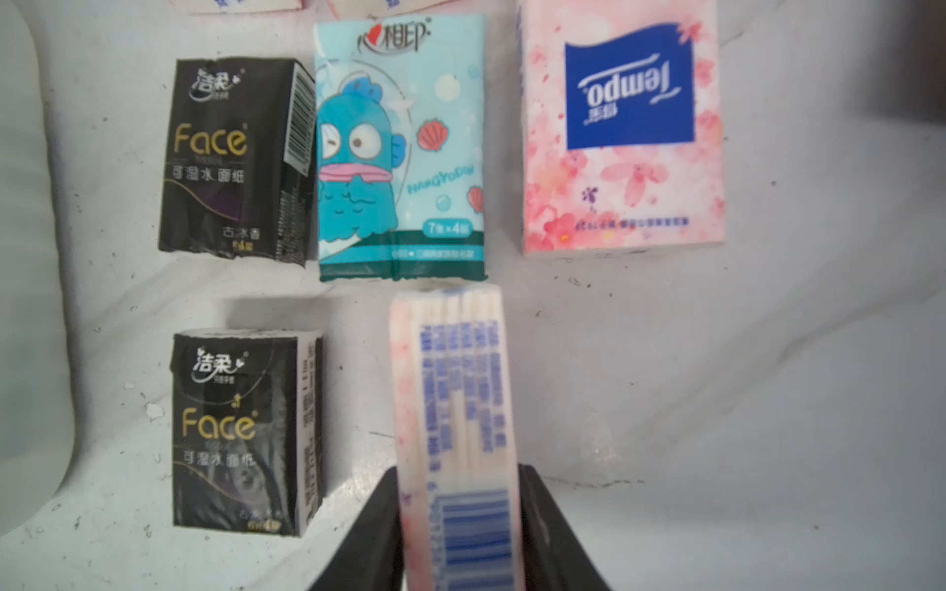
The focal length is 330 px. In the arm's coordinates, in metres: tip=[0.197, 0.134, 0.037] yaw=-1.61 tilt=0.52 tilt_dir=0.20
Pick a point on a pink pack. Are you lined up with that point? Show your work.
Pink pack: at (451, 382)
Where the gripper would land: (464, 484)
Error right in the image ≈ 0.001 m
Error up in the image ≈ 0.032 m
Image right, in the arm's axes = (cos(yaw), sin(yaw)) = (cos(-1.61), sin(-1.61)) = (-0.039, -0.999)
Image up, in the arm's axes = (-sin(yaw), cos(yaw)) = (0.999, -0.039)
Move = error right · image right + error up · image up = 0.001 · (-0.039, -0.999) + 0.032 · (0.999, -0.039) = (0.032, -0.002) m
Target = tip + move = (0.197, 0.134) + (0.032, -0.002) = (0.229, 0.132) m
Length of the move = √(0.032² + (-0.002)²) = 0.032 m
Lined up (within 0.02 m)? 0.032 ≥ 0.02, so no
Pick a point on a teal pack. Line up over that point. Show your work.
Teal pack: at (404, 154)
Where the gripper would land: (464, 484)
Error right in the image ≈ -0.017 m
Error up in the image ≈ 0.087 m
Image right, in the arm's axes = (cos(yaw), sin(yaw)) = (cos(-1.61), sin(-1.61)) = (-0.039, -0.999)
Image up, in the arm's axes = (-sin(yaw), cos(yaw)) = (0.999, -0.039)
Move = error right · image right + error up · image up = -0.017 · (-0.039, -0.999) + 0.087 · (0.999, -0.039) = (0.088, 0.014) m
Target = tip + move = (0.197, 0.134) + (0.088, 0.014) = (0.285, 0.148) m
Length of the move = √(0.088² + 0.014²) = 0.089 m
Lined up to begin with (within 0.02 m)? 0.089 ≥ 0.02, so no
